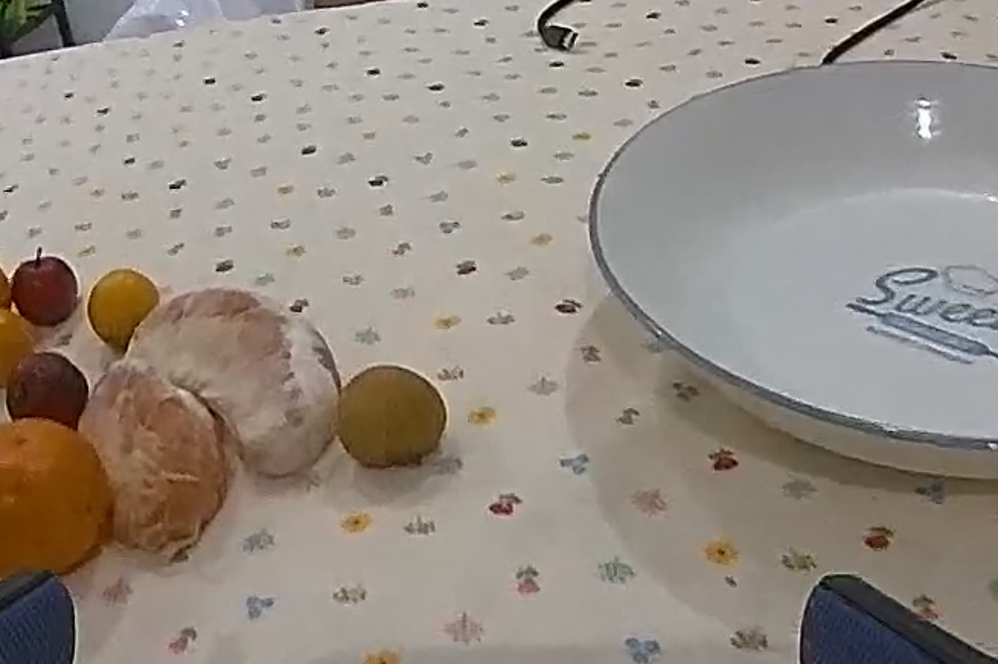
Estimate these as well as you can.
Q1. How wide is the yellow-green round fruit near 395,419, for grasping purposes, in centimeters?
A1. Around 2.8 cm across.

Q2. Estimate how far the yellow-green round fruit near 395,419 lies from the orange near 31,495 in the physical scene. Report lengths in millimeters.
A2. Roughly 94 mm in a straight line.

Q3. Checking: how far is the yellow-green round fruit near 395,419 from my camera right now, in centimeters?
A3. Around 28.8 cm.

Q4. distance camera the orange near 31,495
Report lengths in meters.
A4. Looks like 0.265 m.

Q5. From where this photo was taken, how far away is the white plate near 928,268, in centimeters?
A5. Close to 32.4 cm.

